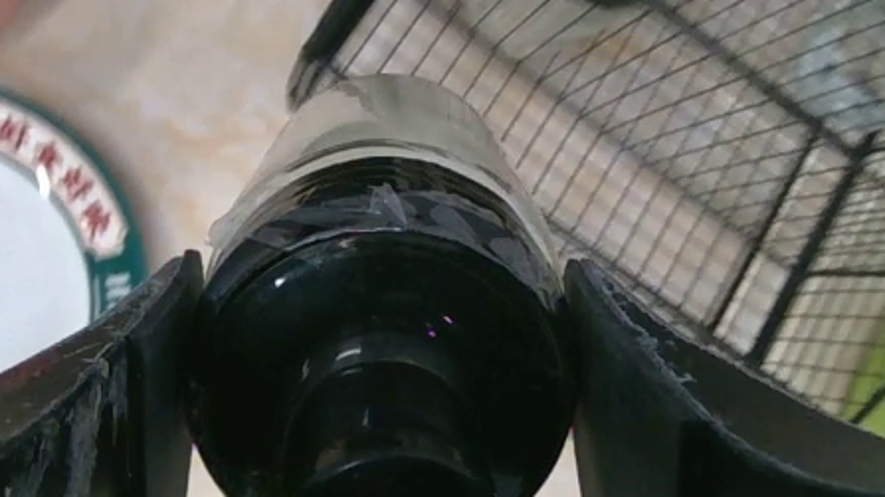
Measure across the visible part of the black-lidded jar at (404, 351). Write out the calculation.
Actual span: about 5.3 cm
Edges: (191, 351), (571, 351)
Span in the image = 571 - 191 = 380 px
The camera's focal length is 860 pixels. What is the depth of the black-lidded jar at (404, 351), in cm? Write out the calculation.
Distance = focal length * actual span / span in the image = 860 * 5.3 / 380 = 12.0 cm
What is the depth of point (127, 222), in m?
0.37
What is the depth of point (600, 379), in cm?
12.0
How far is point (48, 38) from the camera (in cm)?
39.9
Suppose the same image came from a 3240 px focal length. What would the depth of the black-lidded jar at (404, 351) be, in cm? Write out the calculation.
Distance = focal length * actual span / span in the image = 3240 * 5.3 / 380 = 45.2 cm
